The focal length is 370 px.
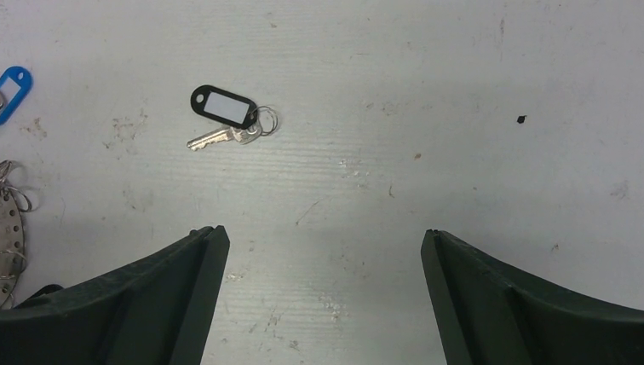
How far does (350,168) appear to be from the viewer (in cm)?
24.7

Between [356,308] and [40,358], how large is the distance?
0.208m

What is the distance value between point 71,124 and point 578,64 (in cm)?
34.9

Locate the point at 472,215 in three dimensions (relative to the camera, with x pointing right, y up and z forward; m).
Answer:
(0.099, -0.021, 0.239)

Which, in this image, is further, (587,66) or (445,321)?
(587,66)

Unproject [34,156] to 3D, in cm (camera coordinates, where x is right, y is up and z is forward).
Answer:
(-20.7, 1.9, 26.8)

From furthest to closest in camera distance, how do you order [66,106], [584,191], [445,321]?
[66,106]
[584,191]
[445,321]

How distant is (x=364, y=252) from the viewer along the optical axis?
24.5 centimetres

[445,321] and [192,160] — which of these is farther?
[192,160]

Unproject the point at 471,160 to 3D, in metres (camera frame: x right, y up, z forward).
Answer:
(0.098, 0.014, 0.240)

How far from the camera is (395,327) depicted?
241mm

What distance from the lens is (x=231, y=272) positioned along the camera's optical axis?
0.829 feet

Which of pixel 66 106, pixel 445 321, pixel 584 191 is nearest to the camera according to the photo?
pixel 445 321

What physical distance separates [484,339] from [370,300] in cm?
15.8

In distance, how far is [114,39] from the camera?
0.870ft

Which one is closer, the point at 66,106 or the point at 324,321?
the point at 324,321

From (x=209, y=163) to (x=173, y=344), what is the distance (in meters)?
0.170

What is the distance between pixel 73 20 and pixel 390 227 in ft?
0.878

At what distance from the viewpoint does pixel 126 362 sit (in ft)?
0.254

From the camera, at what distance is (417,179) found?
0.797 feet

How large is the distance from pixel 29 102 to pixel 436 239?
0.298 m

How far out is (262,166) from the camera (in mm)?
253

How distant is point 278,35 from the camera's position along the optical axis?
0.834 feet
